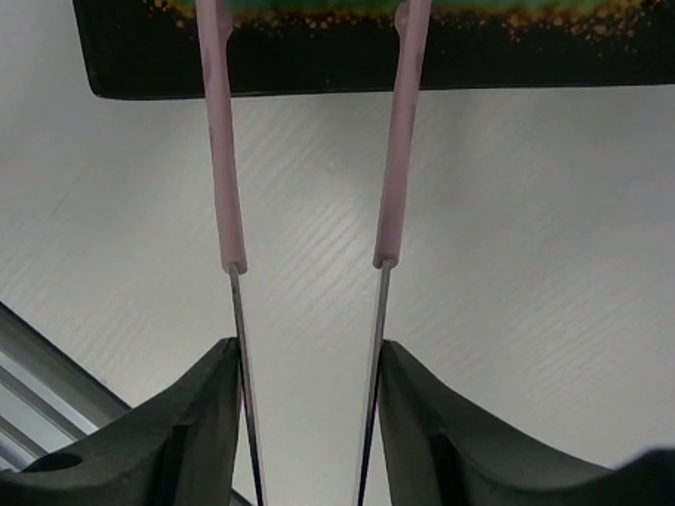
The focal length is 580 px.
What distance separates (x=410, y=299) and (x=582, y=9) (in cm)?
12.2

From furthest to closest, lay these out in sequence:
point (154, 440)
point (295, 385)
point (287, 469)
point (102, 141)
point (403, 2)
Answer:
1. point (287, 469)
2. point (295, 385)
3. point (102, 141)
4. point (403, 2)
5. point (154, 440)

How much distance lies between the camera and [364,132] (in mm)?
223

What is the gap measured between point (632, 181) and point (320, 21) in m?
0.13

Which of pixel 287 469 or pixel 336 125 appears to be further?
pixel 287 469

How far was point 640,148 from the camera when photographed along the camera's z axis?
21.2 centimetres

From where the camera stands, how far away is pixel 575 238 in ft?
0.75

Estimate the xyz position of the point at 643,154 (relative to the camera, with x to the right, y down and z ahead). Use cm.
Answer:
(11.0, -3.5, 21.3)

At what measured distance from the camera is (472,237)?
233 millimetres

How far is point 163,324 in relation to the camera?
268 mm

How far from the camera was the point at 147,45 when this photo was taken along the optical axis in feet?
0.65

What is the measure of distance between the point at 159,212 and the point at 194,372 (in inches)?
5.70

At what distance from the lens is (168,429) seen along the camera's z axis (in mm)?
85

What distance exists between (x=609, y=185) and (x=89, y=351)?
0.24 m

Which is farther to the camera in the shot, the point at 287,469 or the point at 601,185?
the point at 287,469

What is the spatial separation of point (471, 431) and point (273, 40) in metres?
0.15

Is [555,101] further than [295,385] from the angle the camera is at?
No

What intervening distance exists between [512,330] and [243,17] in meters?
0.16

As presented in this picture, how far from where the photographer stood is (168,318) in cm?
26.6

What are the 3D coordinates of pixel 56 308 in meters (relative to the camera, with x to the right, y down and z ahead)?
(-0.135, 0.027, 0.272)

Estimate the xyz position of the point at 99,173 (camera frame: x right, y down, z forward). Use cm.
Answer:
(-10.1, -3.4, 24.3)

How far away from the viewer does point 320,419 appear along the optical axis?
0.907 feet

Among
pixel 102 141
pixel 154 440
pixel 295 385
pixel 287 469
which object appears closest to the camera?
pixel 154 440
